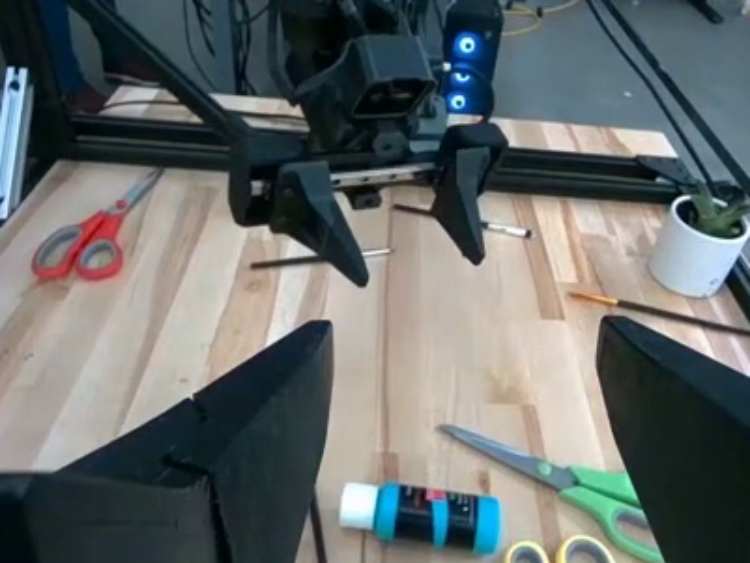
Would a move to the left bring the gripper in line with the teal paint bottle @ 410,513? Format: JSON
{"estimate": true}
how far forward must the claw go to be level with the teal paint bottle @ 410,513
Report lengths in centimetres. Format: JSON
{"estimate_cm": 19.3}
